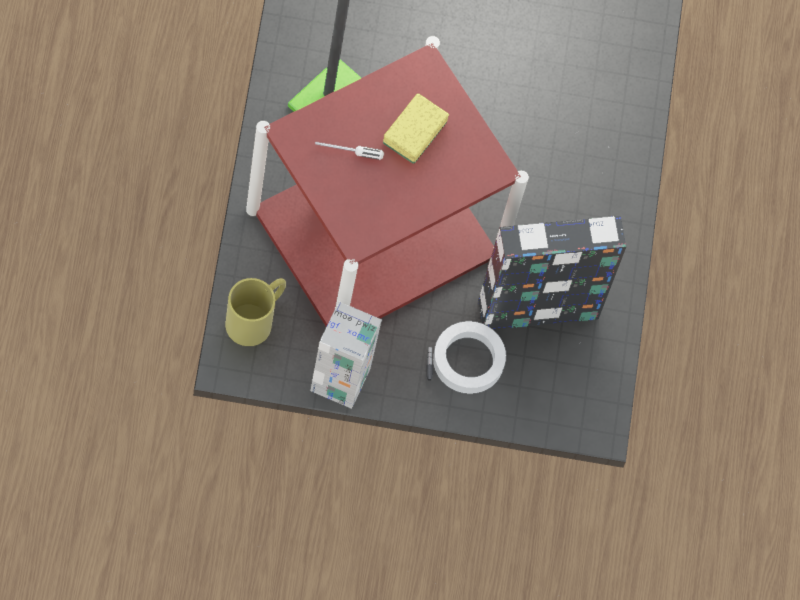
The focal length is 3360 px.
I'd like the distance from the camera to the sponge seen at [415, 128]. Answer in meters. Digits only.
4.94
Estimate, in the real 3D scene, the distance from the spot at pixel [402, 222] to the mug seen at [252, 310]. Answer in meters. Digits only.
0.36
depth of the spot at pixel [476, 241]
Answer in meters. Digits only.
5.22
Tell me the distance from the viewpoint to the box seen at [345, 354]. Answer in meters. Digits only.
4.94
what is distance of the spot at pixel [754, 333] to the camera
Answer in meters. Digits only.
6.19
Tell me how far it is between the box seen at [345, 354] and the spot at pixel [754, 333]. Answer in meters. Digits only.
1.46
